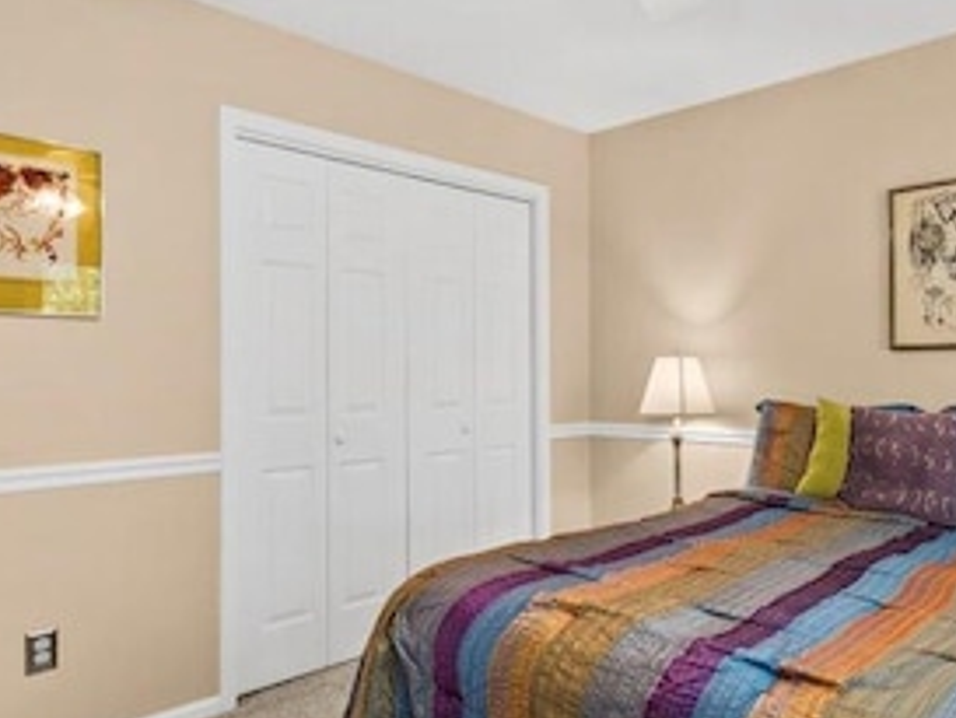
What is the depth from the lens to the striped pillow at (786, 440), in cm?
323.4
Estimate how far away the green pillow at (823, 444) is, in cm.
304.7
